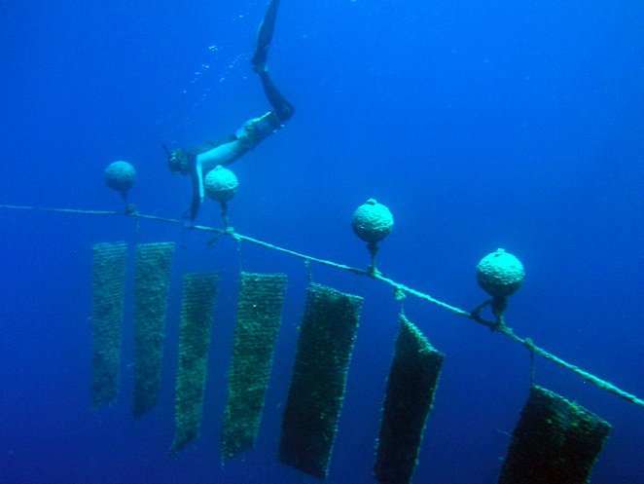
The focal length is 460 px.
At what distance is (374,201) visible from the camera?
287 cm

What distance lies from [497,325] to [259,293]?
165cm

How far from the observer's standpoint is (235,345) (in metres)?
3.38

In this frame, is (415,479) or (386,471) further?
(415,479)

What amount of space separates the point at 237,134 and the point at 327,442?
5111mm

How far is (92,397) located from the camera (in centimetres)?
480

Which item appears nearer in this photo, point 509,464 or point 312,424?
point 509,464

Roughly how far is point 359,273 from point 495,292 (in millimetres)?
966

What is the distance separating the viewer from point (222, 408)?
36.7 ft

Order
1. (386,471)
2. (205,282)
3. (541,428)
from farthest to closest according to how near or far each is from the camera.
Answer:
(205,282)
(386,471)
(541,428)

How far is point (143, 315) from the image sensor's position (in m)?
4.30

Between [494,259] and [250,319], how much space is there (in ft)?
5.93

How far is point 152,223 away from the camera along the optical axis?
18422 mm

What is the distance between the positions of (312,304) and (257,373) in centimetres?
89

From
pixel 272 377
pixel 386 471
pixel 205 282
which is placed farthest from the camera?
pixel 272 377

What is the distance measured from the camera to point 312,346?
298 centimetres

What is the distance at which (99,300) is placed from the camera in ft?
15.2

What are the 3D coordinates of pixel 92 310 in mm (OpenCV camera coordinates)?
(-2327, 692, 4664)

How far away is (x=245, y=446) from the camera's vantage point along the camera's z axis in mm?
3547

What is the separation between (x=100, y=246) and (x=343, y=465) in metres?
11.3

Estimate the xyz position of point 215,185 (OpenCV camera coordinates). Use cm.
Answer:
(-86, -46, 372)

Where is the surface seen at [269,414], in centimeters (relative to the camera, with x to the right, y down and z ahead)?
(-152, 504, 1345)
